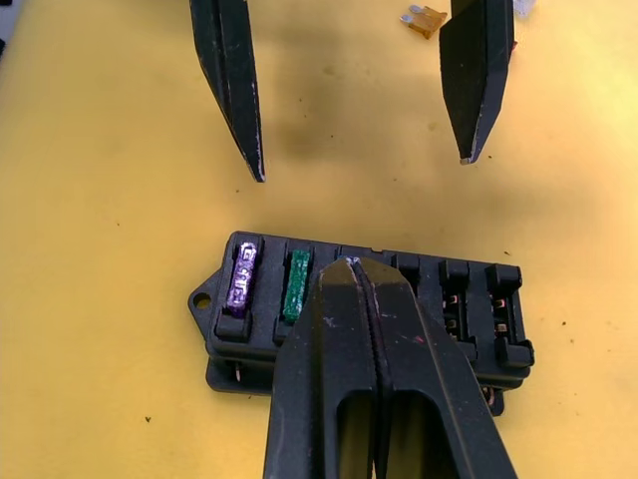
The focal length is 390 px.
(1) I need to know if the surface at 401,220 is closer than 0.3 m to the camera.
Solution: Yes
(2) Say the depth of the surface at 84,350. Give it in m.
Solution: 0.117 m
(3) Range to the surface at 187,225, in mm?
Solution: 136 mm
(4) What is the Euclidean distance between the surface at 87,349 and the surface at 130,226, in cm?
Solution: 4.2 cm
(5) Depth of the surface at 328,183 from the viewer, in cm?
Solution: 15.2 cm
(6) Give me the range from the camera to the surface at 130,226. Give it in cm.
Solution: 13.3 cm
